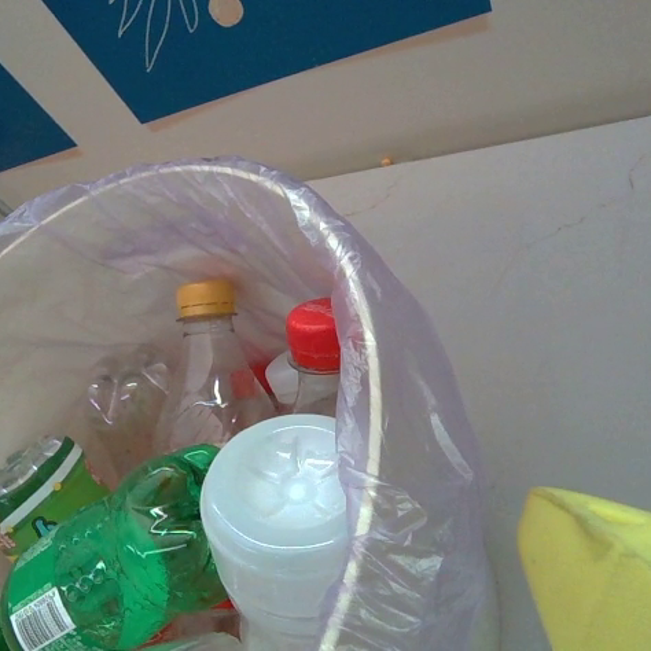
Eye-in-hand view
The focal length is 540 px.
If a spotlight sweeping sideways lit the green-labelled bottle at [125, 567] first and then the white bottle at [272, 496], which way was it moving, left or right? -> Right.
If the picture were mirrored horizontally, on which side of the red-capped bottle at [312, 335] would the green-labelled bottle at [125, 567] show up, left or right? -> Right.
Discarding the one that sits higher in the picture, which of the green-labelled bottle at [125, 567] or the red-capped bottle at [312, 335] is kept? -> The green-labelled bottle.
